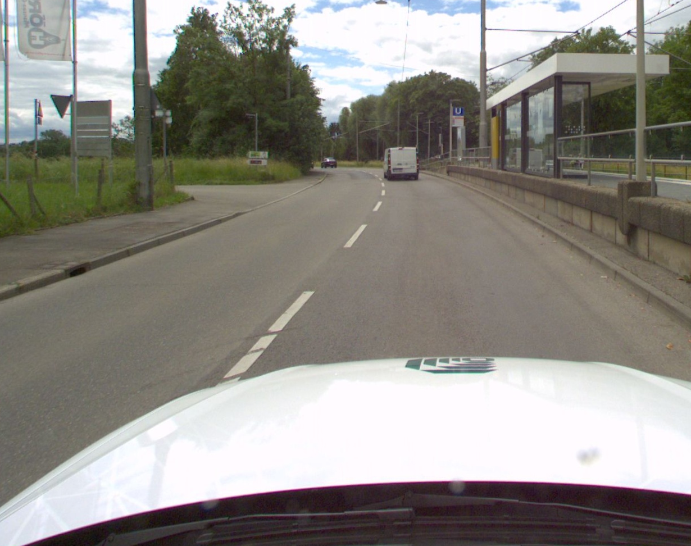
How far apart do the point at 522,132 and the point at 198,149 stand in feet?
100.0

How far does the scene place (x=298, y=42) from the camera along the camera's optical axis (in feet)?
122

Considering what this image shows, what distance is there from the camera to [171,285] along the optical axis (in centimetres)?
758

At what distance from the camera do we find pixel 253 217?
47.9 ft

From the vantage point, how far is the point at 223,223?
537 inches

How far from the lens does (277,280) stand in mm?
7317

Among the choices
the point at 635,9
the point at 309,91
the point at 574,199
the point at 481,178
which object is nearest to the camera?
the point at 635,9

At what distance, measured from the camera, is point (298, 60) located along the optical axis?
1889 inches

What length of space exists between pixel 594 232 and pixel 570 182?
1.88m

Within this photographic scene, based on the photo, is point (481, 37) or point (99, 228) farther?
point (481, 37)

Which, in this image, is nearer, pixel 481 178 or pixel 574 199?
pixel 574 199

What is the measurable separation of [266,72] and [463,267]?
33.9 m

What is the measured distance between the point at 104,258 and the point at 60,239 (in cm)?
198

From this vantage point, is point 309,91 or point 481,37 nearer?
point 481,37

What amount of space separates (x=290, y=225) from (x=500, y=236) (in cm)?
515

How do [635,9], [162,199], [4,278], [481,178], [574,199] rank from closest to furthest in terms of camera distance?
[635,9] < [4,278] < [574,199] < [162,199] < [481,178]

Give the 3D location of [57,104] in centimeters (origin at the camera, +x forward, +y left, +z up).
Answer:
(1862, 906, 541)

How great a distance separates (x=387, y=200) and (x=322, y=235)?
7.62 meters

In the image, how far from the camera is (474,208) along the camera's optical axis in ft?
48.6

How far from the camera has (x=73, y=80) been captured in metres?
14.9

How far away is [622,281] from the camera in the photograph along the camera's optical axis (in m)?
5.91

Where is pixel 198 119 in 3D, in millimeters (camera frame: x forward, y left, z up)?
(43393, 11188, 11832)

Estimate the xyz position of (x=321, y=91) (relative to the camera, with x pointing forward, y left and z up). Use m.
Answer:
(48.10, 2.15, 16.05)
